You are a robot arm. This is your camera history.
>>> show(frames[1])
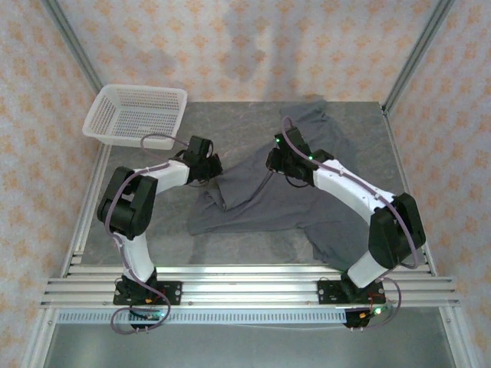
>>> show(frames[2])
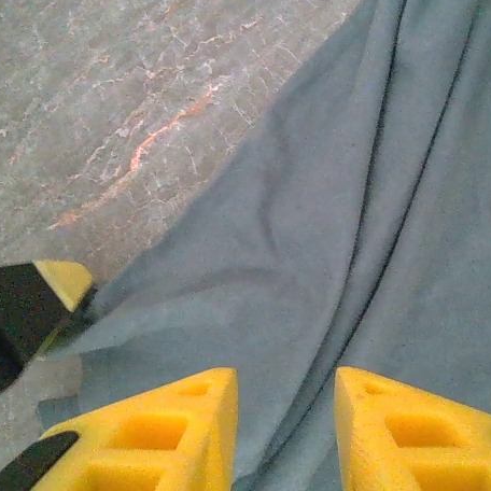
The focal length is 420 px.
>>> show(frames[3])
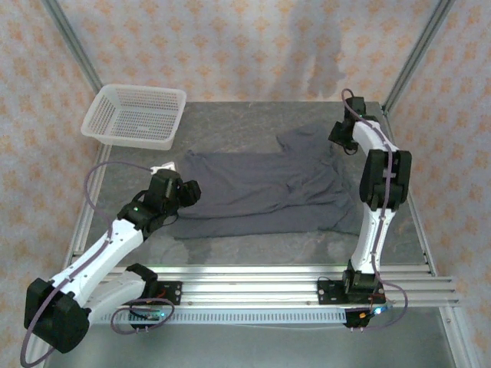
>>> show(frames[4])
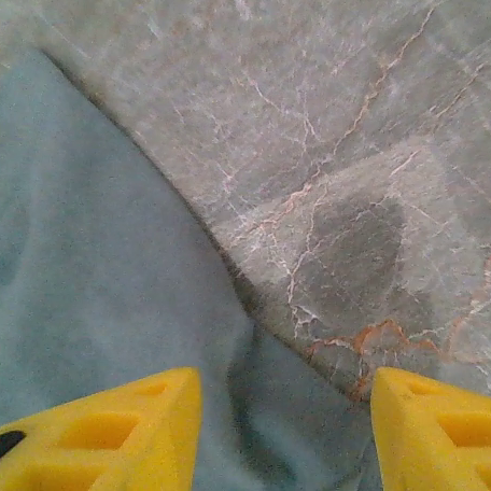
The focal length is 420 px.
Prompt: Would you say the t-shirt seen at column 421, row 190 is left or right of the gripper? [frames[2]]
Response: It's right for the t-shirt seen at column 421, row 190.

